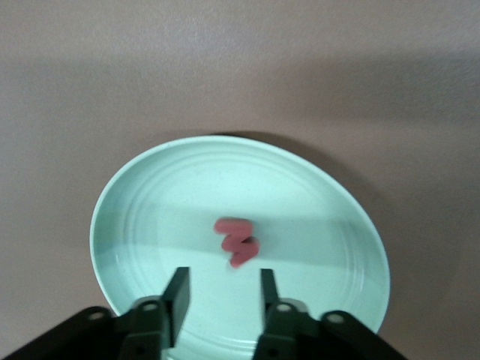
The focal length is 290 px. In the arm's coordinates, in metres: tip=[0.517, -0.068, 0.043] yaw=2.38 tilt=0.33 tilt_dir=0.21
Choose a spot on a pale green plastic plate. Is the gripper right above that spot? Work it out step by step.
Pale green plastic plate: at (159, 208)
Spot straight below the gripper: (237, 256)
Error right in the image ≈ -0.057 m
Error up in the image ≈ 0.028 m
Image right, in the arm's axes = (cos(yaw), sin(yaw)) = (cos(2.38), sin(2.38)) = (-0.724, 0.690)
Image up, in the arm's axes = (-sin(yaw), cos(yaw)) = (-0.690, -0.724)
Move = error right · image right + error up · image up = -0.057 · (-0.724, 0.690) + 0.028 · (-0.690, -0.724) = (0.022, -0.060) m
New position = tip + move = (0.517, -0.068) + (0.022, -0.060) = (0.539, -0.128) m
Length of the move = √(0.022² + (-0.060)²) = 0.064 m
Lined up (within 0.02 m)? 0.064 ≥ 0.02, so no
